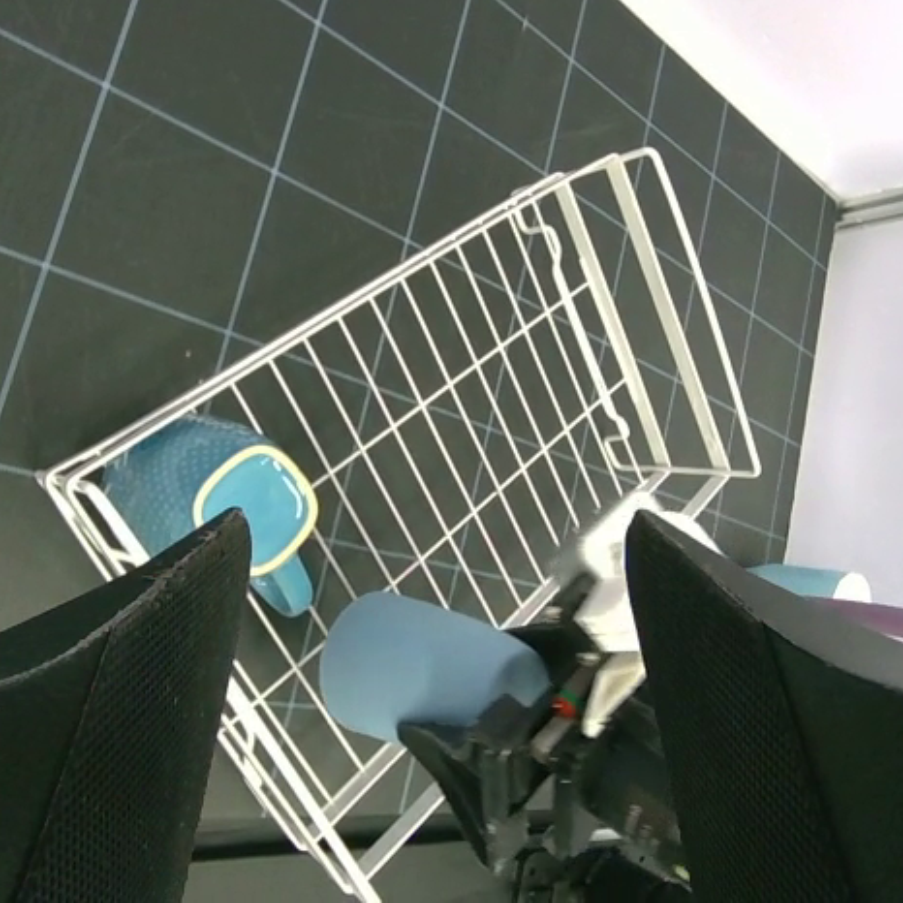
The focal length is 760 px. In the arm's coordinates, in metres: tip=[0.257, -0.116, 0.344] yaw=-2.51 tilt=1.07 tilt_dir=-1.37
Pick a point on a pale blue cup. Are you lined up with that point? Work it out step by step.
Pale blue cup: pixel (200, 467)
Where the gripper would land if it went straight down: (115, 500)
Gap right in the image ≈ 0.020 m
Gap up in the image ≈ 0.015 m
Image right, in the arm's axes = (cos(yaw), sin(yaw)) = (cos(-2.51), sin(-2.51)) = (-0.807, -0.590)
Image up, in the arm's axes = (-sin(yaw), cos(yaw)) = (0.590, -0.807)
Move = gap right * image right + gap up * image up = 0.020 * (-0.807, -0.590) + 0.015 * (0.590, -0.807) = (-0.007, -0.024) m
Target = tip + move = (0.257, -0.116) + (-0.007, -0.024) = (0.250, -0.140) m
Length of the move = sqrt((-0.007)^2 + (-0.024)^2) = 0.025 m
Lined up (within 0.02 m)? 0.025 >= 0.02, so no
